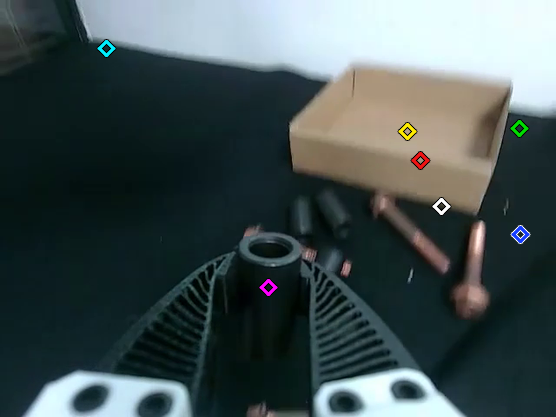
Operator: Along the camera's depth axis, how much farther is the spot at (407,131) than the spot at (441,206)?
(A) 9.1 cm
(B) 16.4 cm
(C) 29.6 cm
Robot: A
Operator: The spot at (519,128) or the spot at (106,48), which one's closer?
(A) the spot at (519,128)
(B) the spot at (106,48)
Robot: A
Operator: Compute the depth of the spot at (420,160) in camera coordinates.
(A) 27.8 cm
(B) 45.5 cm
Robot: A
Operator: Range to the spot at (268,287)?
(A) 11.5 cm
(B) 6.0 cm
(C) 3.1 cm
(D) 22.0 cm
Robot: A
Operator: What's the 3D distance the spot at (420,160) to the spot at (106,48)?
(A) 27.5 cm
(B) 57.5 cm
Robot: B
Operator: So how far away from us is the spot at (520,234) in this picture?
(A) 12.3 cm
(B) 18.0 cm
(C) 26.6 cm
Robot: C
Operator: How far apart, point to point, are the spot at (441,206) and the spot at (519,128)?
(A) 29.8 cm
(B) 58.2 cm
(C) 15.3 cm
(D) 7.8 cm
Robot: C
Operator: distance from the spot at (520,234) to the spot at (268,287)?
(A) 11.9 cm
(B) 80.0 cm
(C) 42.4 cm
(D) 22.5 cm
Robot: D
